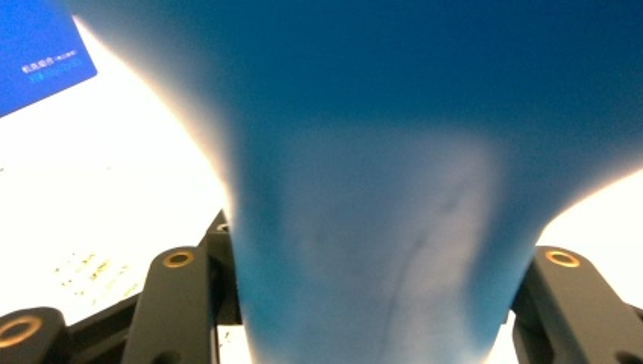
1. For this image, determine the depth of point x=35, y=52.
Roughly 28.7 cm from the viewpoint.
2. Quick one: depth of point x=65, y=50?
Somewhere near 30.6 cm.
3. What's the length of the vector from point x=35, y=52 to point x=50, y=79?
Somewhere around 2.4 cm.
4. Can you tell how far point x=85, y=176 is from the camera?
It's roughly 22.1 cm from the lens.
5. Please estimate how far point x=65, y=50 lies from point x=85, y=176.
I'd say 16.7 cm.
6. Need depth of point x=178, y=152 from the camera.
Depth: 23.7 cm.
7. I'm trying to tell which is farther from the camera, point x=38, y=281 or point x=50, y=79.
Point x=50, y=79, it's more distant.
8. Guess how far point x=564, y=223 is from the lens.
Estimated at 17.9 cm.
